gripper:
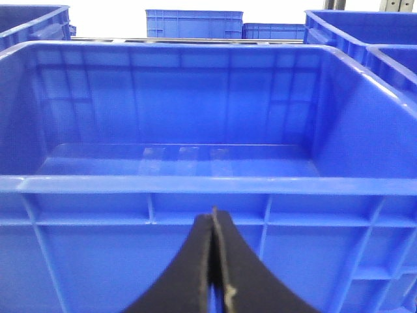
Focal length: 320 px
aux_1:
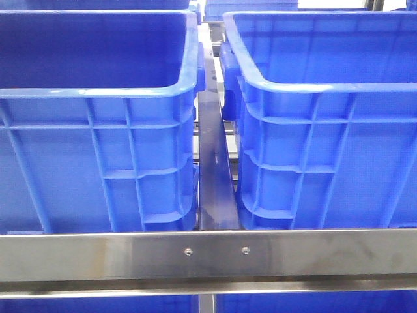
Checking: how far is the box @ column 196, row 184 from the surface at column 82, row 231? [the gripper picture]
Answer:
About 7.6 centimetres
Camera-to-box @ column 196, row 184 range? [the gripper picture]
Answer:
About 16.7 centimetres
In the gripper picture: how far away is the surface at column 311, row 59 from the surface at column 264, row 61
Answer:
About 6.2 centimetres
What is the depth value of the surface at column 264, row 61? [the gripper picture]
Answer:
About 42.8 centimetres
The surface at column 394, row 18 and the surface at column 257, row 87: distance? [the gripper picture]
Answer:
About 41.7 centimetres
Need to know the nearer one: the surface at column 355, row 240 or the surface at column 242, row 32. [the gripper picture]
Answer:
The surface at column 355, row 240
